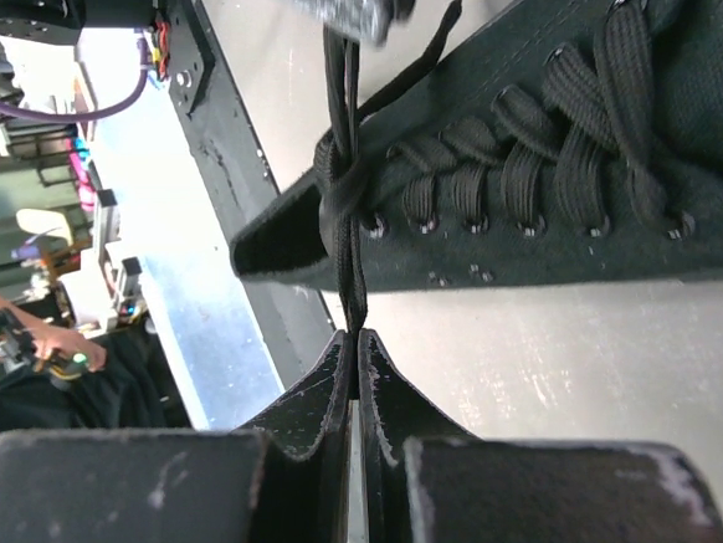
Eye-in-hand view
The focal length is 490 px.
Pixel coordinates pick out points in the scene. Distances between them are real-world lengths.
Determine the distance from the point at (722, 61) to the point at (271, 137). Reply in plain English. The distance separating the point at (722, 61) and the point at (271, 137) is roughly 10.9 inches.
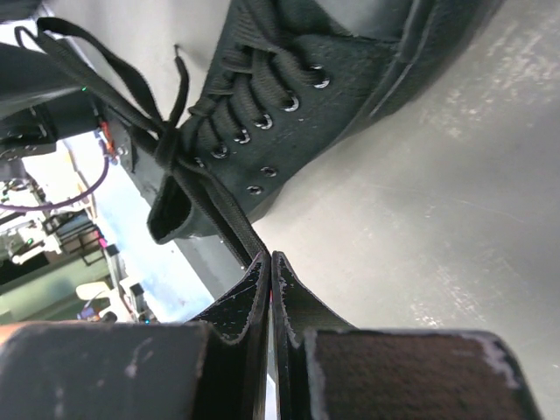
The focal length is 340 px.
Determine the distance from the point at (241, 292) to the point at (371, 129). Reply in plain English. The distance separating the point at (241, 292) and the point at (371, 129) is roughly 4.1 inches.
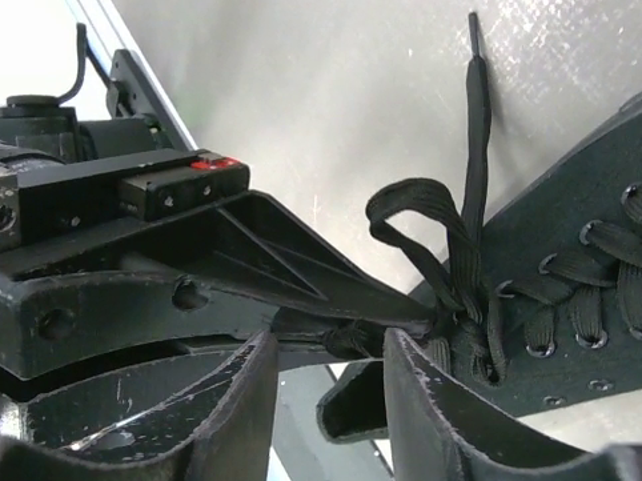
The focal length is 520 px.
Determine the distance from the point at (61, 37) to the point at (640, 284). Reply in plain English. The distance separating the point at (61, 37) and the point at (640, 284) is roughly 25.0 inches.
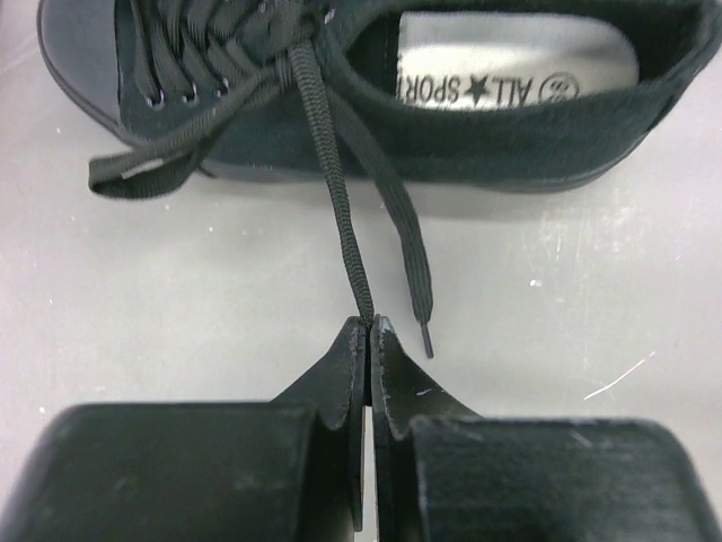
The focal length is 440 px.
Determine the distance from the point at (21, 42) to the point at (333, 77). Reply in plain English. The distance separating the point at (21, 42) and the point at (333, 77) is roughly 8.8 inches.
